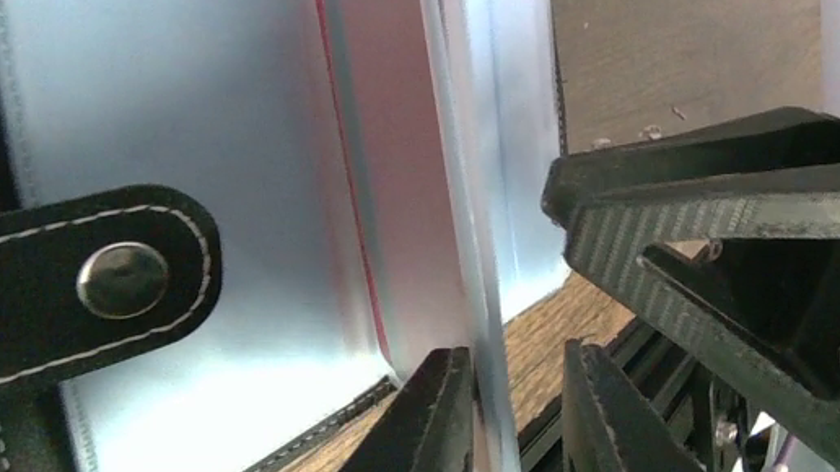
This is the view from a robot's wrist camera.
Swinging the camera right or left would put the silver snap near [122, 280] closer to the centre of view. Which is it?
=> left
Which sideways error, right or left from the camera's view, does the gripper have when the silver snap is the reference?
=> right
